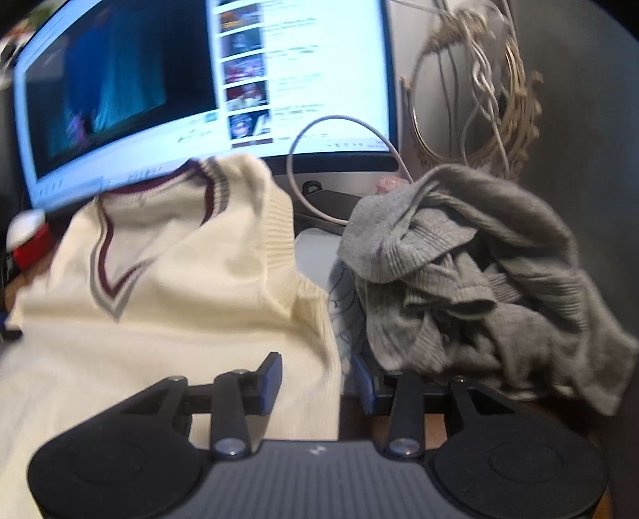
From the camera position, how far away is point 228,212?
25.3 cm

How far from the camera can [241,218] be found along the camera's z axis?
24.6 cm

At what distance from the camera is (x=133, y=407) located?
6.5 cm

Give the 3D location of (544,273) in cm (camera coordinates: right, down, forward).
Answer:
(12.2, -0.9, 12.7)

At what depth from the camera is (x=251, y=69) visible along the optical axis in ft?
0.688

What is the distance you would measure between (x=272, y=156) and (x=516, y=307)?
0.234 meters

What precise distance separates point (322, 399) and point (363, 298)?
2.49 inches

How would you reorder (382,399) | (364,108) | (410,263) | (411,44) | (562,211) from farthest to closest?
1. (411,44)
2. (364,108)
3. (562,211)
4. (410,263)
5. (382,399)

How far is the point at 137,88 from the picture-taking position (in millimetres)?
224

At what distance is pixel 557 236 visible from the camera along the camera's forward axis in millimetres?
120

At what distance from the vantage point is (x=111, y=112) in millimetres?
241

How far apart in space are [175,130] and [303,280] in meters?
0.217

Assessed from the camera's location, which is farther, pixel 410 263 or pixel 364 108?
pixel 364 108

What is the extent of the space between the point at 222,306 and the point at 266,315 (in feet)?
0.112

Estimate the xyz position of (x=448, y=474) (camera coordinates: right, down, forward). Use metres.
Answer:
(0.024, 0.034, 0.043)

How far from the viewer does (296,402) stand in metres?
0.145

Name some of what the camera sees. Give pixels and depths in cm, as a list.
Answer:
- crumpled grey garment (479, 272): 13.3 cm
- vest (179, 303): 21.0 cm

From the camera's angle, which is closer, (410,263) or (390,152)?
(410,263)
